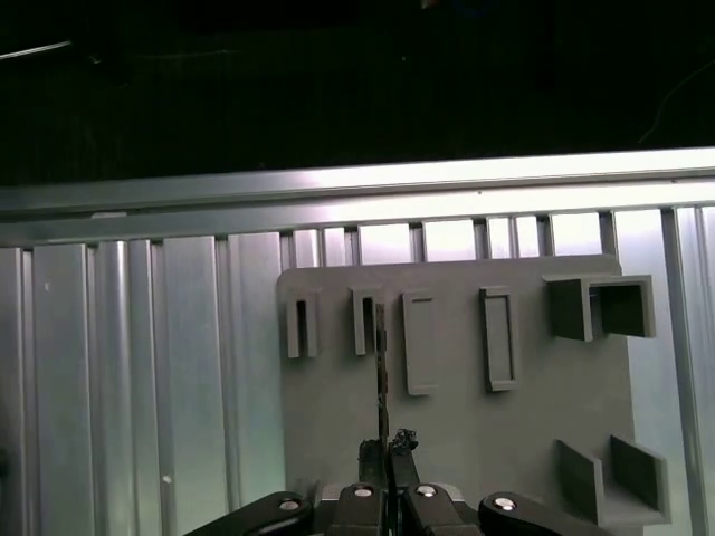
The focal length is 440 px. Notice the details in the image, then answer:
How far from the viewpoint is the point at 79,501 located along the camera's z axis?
0.26m

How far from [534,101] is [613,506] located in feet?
3.53

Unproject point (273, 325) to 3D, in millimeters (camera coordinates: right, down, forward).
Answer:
(-50, 31, 265)

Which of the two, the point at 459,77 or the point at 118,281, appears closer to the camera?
the point at 118,281

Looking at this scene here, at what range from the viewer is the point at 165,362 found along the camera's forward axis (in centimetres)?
26.5

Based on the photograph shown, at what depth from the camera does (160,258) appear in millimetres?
271

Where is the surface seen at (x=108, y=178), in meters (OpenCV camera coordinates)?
(-0.596, -0.232, 1.059)

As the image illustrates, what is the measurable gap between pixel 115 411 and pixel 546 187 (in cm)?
29.7

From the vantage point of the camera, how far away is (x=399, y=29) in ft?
3.61

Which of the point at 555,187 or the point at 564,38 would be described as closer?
the point at 555,187

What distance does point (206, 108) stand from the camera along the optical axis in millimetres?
1065

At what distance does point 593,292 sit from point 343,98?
3.100 ft

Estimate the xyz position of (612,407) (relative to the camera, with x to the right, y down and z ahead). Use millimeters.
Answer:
(153, 79, 262)

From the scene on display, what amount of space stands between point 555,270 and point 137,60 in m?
1.15

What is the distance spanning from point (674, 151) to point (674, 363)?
0.437 feet

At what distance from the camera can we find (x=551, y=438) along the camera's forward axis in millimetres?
260

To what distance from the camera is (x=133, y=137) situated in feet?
3.47

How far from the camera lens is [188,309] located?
0.27m

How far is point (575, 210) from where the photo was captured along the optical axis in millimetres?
275

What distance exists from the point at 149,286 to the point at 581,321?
0.807 feet

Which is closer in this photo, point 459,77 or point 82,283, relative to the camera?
point 82,283
